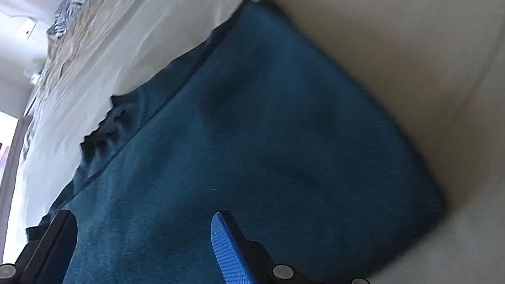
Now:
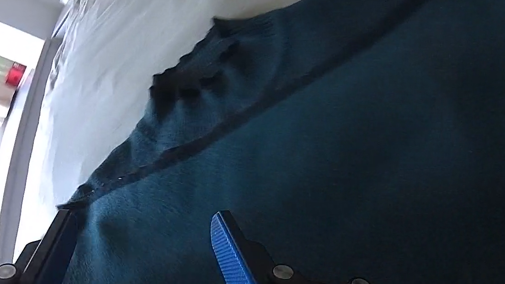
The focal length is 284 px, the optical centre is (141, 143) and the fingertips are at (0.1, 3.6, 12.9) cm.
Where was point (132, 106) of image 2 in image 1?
[75, 159]
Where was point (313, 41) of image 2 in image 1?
[157, 98]
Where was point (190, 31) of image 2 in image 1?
[105, 106]
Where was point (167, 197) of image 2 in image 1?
[83, 212]
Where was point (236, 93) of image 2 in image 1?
[122, 138]
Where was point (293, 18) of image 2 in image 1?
[149, 88]
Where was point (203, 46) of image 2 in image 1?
[109, 114]
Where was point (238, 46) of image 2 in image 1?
[125, 111]
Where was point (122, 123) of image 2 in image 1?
[69, 171]
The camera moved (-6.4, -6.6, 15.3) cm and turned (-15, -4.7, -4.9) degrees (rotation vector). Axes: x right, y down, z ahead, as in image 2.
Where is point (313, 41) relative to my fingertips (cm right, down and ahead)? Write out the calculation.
Same point in image 1: (157, 98)
Lens distortion: too large to triangulate
Depth by eye ≈ 15.1 cm
Right of the camera ≈ 11.2 cm
Down from the camera ≈ -6.6 cm
Offset = (right, down, depth) - fingertips = (11.2, -6.6, 15.1) - (0.1, 3.6, 12.9) = (11.1, -10.2, 2.2) cm
Between the fingers? no
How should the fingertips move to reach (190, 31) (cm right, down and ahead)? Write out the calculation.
Same point in image 1: (105, 106)
Lens distortion: too large to triangulate
Depth by eye ≈ 29.8 cm
Right of the camera ≈ 5.4 cm
Down from the camera ≈ -12.5 cm
Offset = (right, down, depth) - fingertips = (5.4, -12.5, 29.8) - (0.1, 3.6, 12.9) = (5.3, -16.1, 16.9) cm
Between the fingers? no
